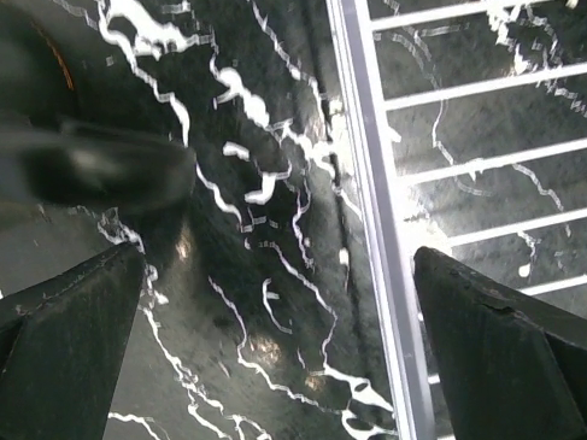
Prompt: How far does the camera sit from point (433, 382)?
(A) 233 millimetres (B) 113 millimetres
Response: A

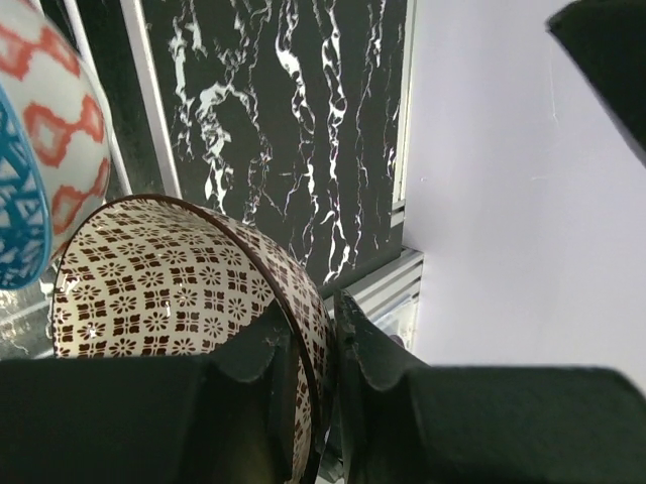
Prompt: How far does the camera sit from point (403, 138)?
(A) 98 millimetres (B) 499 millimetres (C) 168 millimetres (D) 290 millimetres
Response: B

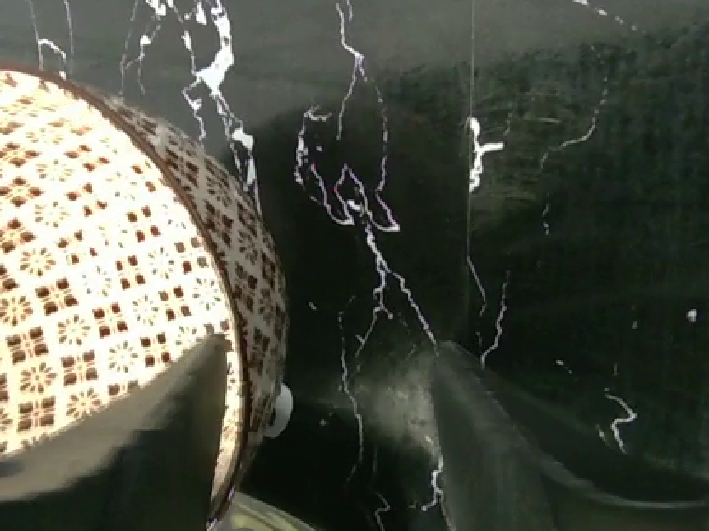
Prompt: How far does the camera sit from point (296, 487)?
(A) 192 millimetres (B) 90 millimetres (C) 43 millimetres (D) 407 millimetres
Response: A

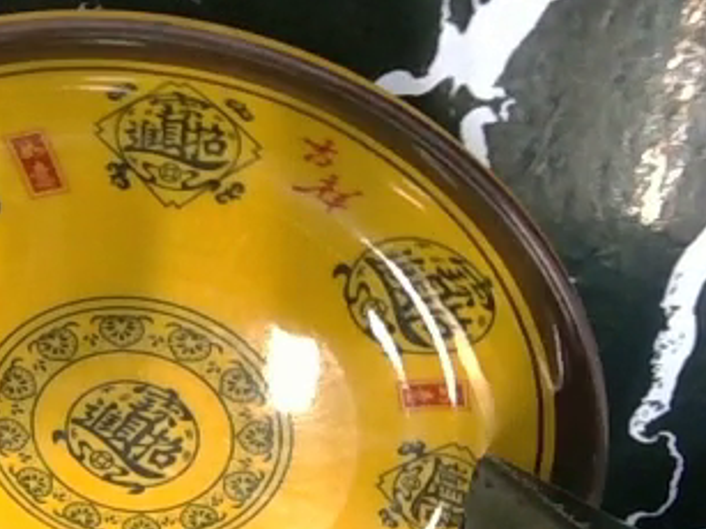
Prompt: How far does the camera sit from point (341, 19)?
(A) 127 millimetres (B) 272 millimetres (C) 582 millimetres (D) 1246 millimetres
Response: A

